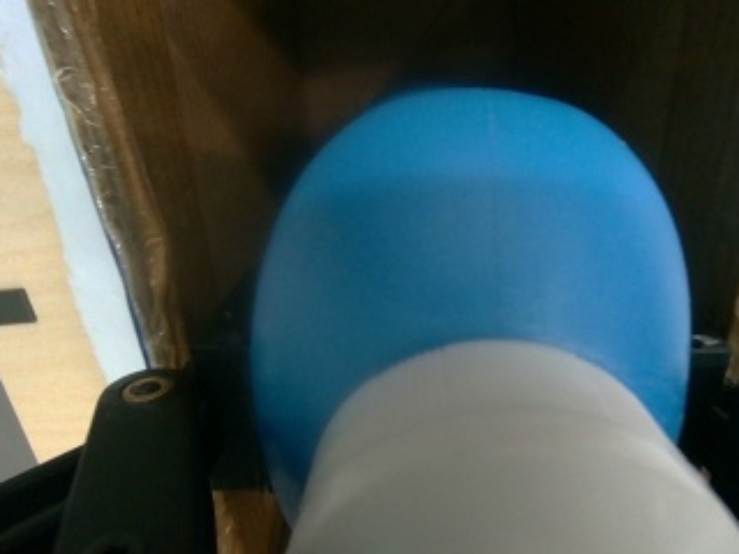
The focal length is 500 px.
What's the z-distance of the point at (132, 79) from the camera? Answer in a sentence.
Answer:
The camera is 6.9 cm from the point at (132, 79).
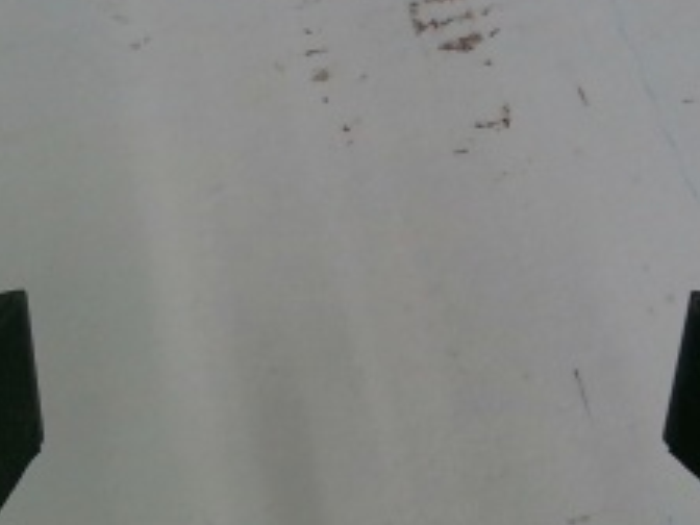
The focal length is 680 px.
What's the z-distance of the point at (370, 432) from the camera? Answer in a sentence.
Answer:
The camera is 21.4 cm from the point at (370, 432).
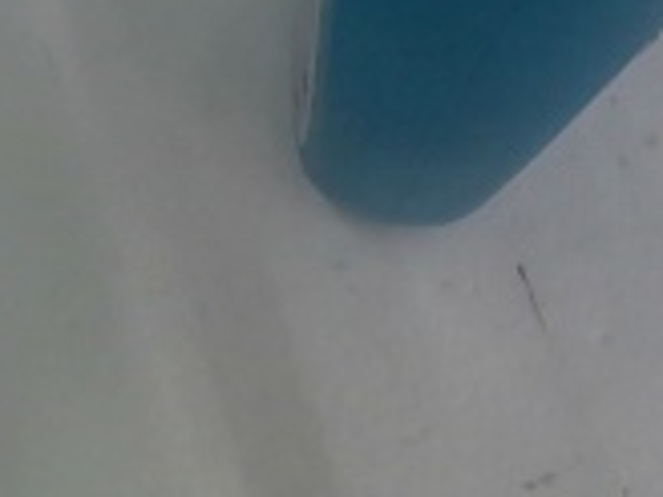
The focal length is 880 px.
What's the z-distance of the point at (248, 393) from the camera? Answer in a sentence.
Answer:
The camera is 18.8 cm from the point at (248, 393).
